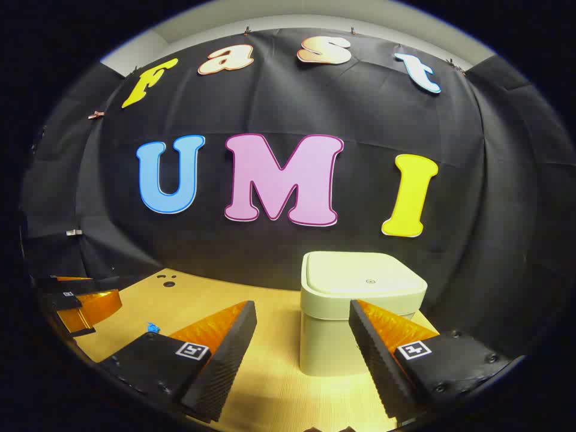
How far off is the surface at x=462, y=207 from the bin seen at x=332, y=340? ~27.3 inches.
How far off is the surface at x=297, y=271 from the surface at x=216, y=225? ~13.2 inches.
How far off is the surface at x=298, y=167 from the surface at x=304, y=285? ~15.6 inches.
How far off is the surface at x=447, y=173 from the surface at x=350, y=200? ~15.3 inches.
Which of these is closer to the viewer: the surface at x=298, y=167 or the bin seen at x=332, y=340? The bin seen at x=332, y=340.
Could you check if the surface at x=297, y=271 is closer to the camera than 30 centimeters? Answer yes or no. No.
